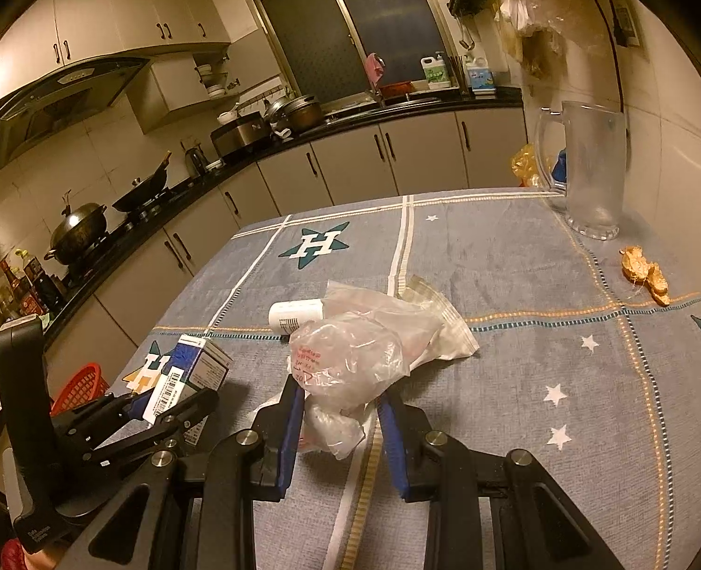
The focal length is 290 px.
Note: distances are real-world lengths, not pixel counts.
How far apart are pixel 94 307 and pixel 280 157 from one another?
3.868 ft

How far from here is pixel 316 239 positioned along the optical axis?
15.83 inches

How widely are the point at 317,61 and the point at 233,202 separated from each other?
119.9cm

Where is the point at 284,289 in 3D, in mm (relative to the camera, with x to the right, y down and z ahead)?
(-75, 5, 321)

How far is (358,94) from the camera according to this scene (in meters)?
1.625

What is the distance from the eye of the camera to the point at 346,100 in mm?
1663

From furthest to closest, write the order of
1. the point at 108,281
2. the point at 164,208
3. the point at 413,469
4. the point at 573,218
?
the point at 164,208 → the point at 108,281 → the point at 573,218 → the point at 413,469

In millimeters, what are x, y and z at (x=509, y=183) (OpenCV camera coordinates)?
(782, -513, 1197)

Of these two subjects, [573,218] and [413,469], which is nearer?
[413,469]

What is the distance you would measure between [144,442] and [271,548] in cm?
9.6

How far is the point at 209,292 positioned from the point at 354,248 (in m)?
0.213

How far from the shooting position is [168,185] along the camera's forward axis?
1.453m

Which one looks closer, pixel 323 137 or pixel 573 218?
pixel 573 218

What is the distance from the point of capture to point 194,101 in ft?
4.203

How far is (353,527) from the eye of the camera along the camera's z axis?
4.54 inches

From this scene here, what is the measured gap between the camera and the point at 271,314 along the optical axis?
0.245 meters

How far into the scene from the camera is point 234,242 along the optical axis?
0.500 meters
